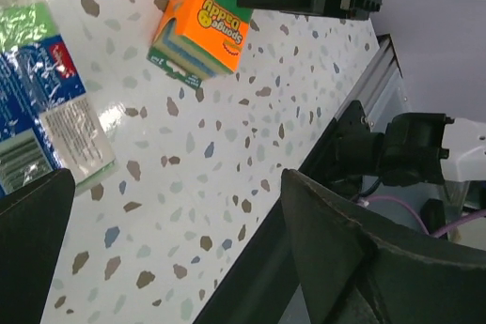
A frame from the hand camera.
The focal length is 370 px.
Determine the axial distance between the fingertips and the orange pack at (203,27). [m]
roughly 0.195 m
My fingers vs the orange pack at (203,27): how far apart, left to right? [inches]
0.6 in right
